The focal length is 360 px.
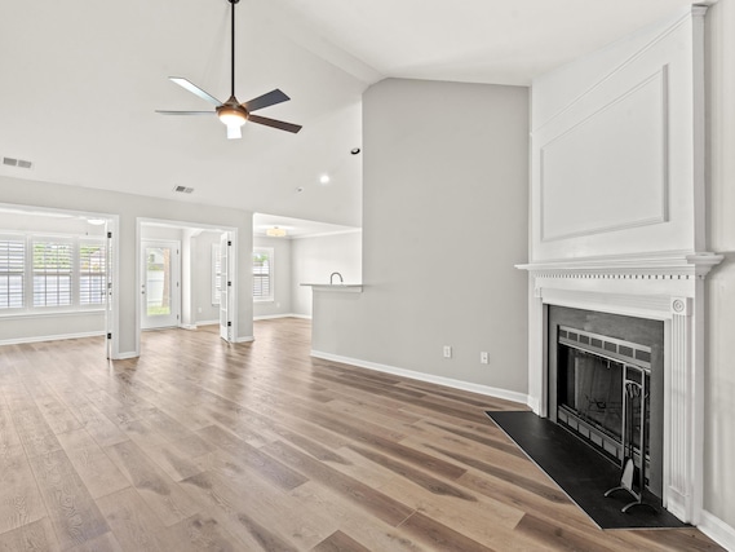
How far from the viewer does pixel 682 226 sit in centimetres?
191

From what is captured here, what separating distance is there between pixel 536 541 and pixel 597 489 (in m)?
0.68

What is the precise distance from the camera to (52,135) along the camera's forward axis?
420cm

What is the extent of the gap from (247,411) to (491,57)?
369 centimetres

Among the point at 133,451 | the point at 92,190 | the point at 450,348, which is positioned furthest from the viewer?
the point at 92,190

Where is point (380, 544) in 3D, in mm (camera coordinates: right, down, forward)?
(60, 1236, 1678)

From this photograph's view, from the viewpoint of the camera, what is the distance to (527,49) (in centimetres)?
274

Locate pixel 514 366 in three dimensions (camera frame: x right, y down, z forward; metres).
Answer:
(1.44, 0.89, 3.58)

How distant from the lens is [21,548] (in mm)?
1651

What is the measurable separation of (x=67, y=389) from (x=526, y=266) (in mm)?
4899

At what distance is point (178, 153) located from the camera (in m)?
5.03

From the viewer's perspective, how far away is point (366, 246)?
4.86m

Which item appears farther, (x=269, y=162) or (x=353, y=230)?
(x=353, y=230)

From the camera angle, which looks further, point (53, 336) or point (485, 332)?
point (53, 336)

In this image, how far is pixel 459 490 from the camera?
2100 mm

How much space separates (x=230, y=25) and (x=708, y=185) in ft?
12.8

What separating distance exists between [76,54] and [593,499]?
527cm

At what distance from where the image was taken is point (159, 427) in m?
2.98

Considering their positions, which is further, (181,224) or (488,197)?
(181,224)

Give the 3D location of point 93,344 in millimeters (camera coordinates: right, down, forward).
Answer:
(-4948, 1238, 6586)

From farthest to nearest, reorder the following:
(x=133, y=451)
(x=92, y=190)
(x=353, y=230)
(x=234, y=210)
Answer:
(x=353, y=230) > (x=234, y=210) > (x=92, y=190) > (x=133, y=451)

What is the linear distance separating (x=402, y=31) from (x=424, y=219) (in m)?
1.88

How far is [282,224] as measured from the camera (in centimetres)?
922
